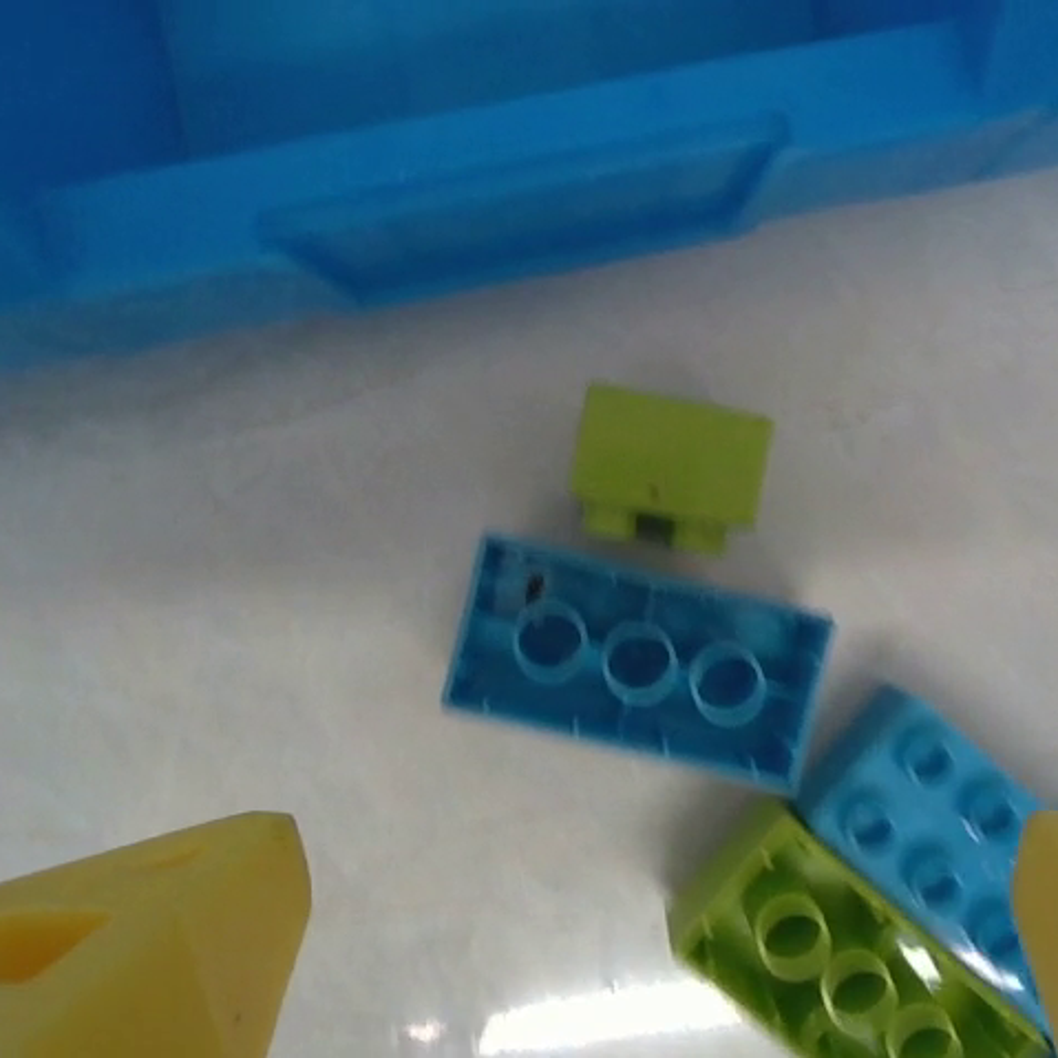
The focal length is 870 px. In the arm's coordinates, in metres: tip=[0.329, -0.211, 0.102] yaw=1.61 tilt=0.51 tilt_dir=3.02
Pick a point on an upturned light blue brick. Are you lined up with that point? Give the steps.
Upturned light blue brick: pixel (637, 661)
Where the gripper would land: (628, 749)
Gap right in the image ≈ 0.003 m
Gap up in the image ≈ 0.015 m
Image right, in the arm's axes = (cos(yaw), sin(yaw)) = (cos(1.61), sin(1.61)) = (-0.039, 0.999)
Image up, in the arm's axes = (-sin(yaw), cos(yaw)) = (-0.999, -0.039)
Move = gap right · image right + gap up · image up = 0.003 · (-0.039, 0.999) + 0.015 · (-0.999, -0.039) = (-0.015, 0.002) m
Target = tip + move = (0.329, -0.211) + (-0.015, 0.002) = (0.314, -0.209) m
Distance to move = √((-0.015)² + 0.002²) = 0.015 m
Lined up (within 0.02 m)? 0.015 < 0.02, so yes
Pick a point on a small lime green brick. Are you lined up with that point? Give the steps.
Small lime green brick: pixel (670, 464)
Where the gripper would land: (628, 749)
Gap right in the image ≈ 0.008 m
Gap up in the image ≈ 0.048 m
Image right, in the arm's axes = (cos(yaw), sin(yaw)) = (cos(1.61), sin(1.61)) = (-0.039, 0.999)
Image up, in the arm's axes = (-sin(yaw), cos(yaw)) = (-0.999, -0.039)
Move = gap right · image right + gap up · image up = 0.008 · (-0.039, 0.999) + 0.048 · (-0.999, -0.039) = (-0.048, 0.006) m
Target = tip + move = (0.329, -0.211) + (-0.048, 0.006) = (0.281, -0.205) m
Distance to move = √((-0.048)² + 0.006²) = 0.048 m
Lined up (within 0.02 m)? 0.048 ≥ 0.02, so no
